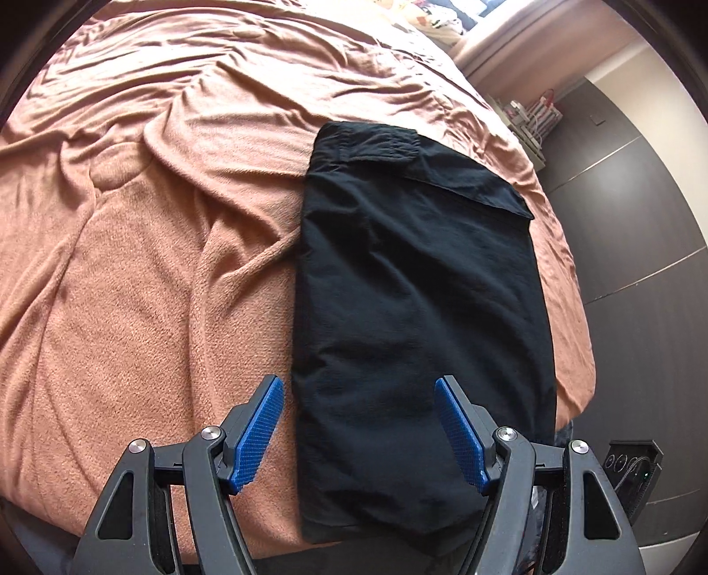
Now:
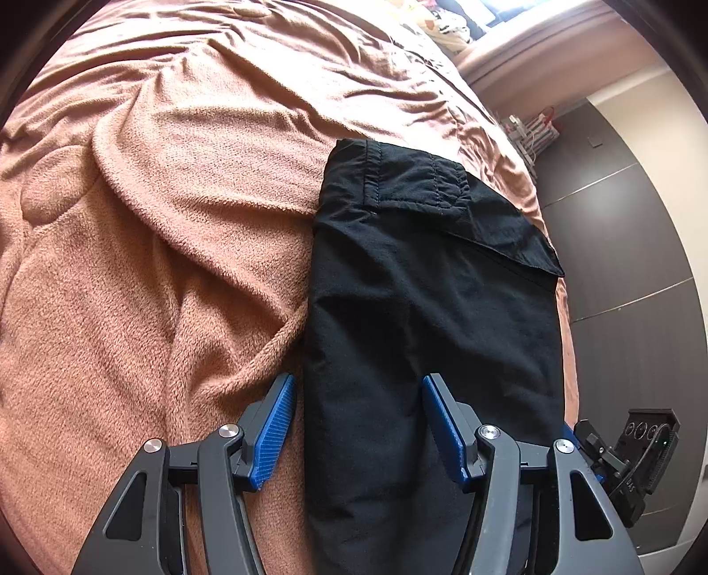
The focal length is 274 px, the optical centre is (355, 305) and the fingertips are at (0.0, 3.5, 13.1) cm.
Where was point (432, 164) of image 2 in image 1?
[390, 132]
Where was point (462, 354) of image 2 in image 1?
[423, 257]
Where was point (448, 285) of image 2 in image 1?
[406, 210]
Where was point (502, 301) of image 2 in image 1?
[464, 230]
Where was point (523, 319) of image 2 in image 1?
[489, 247]
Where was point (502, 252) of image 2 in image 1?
[460, 193]
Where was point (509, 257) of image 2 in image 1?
[469, 197]
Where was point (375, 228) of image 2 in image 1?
[346, 174]
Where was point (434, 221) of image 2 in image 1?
[389, 168]
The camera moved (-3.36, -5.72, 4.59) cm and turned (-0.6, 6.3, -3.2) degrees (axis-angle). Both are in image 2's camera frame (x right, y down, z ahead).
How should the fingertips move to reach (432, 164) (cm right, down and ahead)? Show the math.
Match in image 1: (390, 132)
Lens distortion: large, but it has little effect on this depth
Corrected for the turn = (390, 132) rotated by (0.6, -6.3, 3.2) degrees = (369, 131)
Parallax in x = 369 − 432 = -63 px
Pixels from centre = 369 − 355 = 14 px
Depth = (focal length × move right − pixels from centre × move ahead) ÷ parallax = (274 × (-3.36) − 14 × 4.59) ÷ (-63) = (-920.64 − 64.26) ÷ (-63) = -984.9 ÷ (-63) = 15.6 cm
Right of the camera ≈ 5.0 cm
Down from the camera ≈ -9.2 cm
From the fingertips = (right, down, depth) − fingertips = (5.0, -9.2, 15.6) − (0.0, 3.5, 13.1) = (5.0, -12.7, 2.5) cm
Between the fingers? no
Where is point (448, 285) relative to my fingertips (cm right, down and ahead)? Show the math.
Match in image 1: (406, 210)
Lens distortion: too large to triangulate
Depth ≈ 13.6 cm
Right of the camera ≈ 4.8 cm
Down from the camera ≈ -1.1 cm
From the fingertips = (right, down, depth) − fingertips = (4.8, -1.1, 13.6) − (0.0, 3.5, 13.1) = (4.8, -4.6, 0.5) cm
Between the fingers? no
